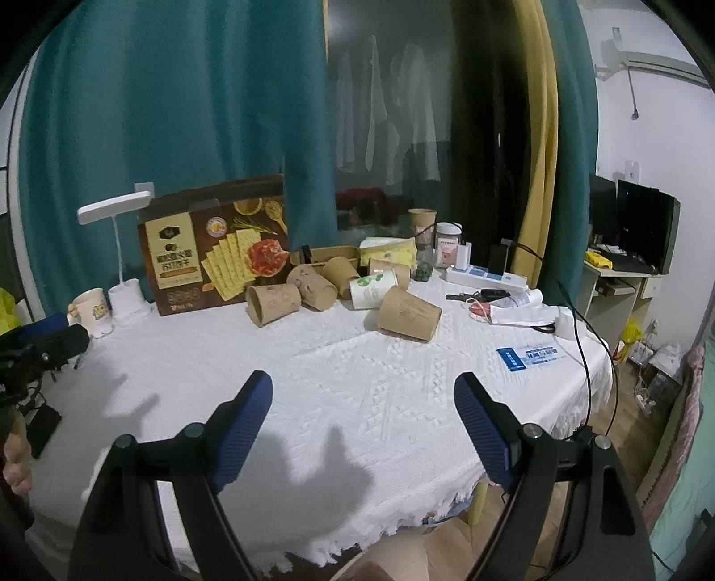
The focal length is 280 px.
[request] Which one could be packed into the other's tight-fitting case, the plain brown paper cup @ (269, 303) or the cracker box @ (212, 242)?
(A) the cracker box
(B) the plain brown paper cup
[reply] (B)
[request] If a gripper is opened to exactly fit the plain brown paper cup and then used on the cracker box @ (212, 242), would the opening be too wide or too narrow?
(A) too wide
(B) too narrow
[reply] (B)
[request] If the robot was trying to centre the white desk lamp, did its aim overshoot to the right?
(A) no
(B) yes
[reply] (B)
[request] To place a cup beside the plain brown paper cup on the side away from the white desk lamp, should it go right or left of the plain brown paper cup in the image?
(A) right
(B) left
[reply] (A)
[request] If this photo were printed on thin paper and viewed from the back against a light, which side would the cracker box @ (212, 242) be on, right or left?
(A) right
(B) left
[reply] (A)
[request] Should the camera pan left to bring the cracker box @ (212, 242) to the centre of the shot?
(A) yes
(B) no
[reply] (A)
